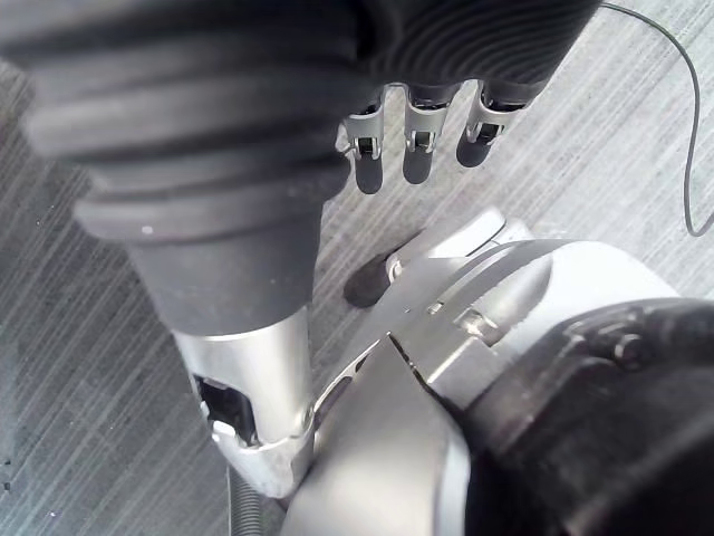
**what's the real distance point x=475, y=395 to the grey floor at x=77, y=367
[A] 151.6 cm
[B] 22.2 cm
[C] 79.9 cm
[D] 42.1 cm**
[C]

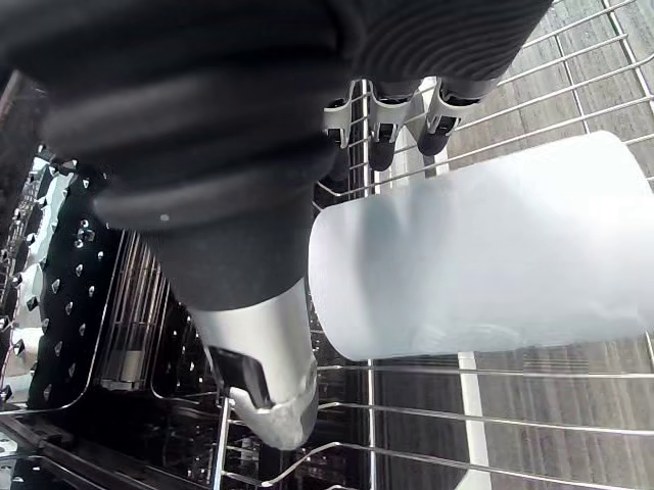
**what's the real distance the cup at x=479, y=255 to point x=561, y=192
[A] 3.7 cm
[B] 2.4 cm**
[A]

